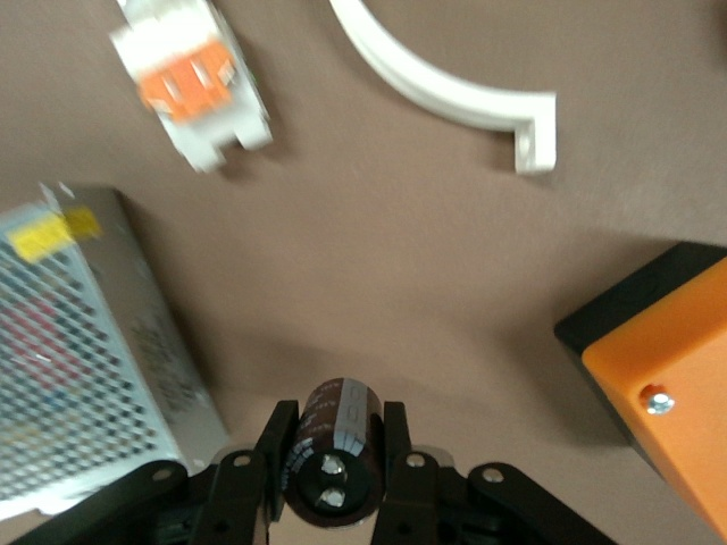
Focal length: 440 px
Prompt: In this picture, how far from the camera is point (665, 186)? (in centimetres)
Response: Maybe 18.1 centimetres.

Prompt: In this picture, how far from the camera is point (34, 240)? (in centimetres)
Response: Maybe 15.2 centimetres.

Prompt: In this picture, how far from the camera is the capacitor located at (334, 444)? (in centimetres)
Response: Maybe 12.4 centimetres.

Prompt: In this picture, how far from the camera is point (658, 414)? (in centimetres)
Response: Maybe 14.2 centimetres.

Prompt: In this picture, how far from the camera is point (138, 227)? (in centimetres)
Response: Maybe 19.0 centimetres.

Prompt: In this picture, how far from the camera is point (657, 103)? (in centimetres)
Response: Maybe 17.5 centimetres.

